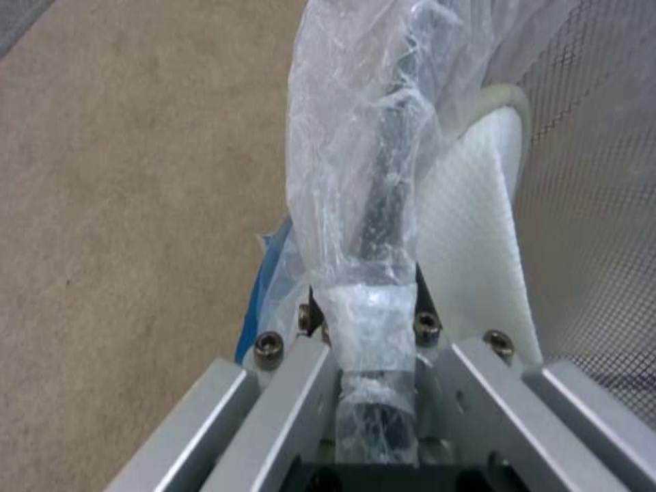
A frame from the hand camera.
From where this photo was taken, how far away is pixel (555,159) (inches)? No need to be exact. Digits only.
7
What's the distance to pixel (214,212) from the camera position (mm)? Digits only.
450
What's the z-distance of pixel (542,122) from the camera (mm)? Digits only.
184
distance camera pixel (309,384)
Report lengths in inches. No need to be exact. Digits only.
3
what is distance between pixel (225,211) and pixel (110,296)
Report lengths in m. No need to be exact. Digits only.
0.16
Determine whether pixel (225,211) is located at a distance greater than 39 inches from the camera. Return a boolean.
false
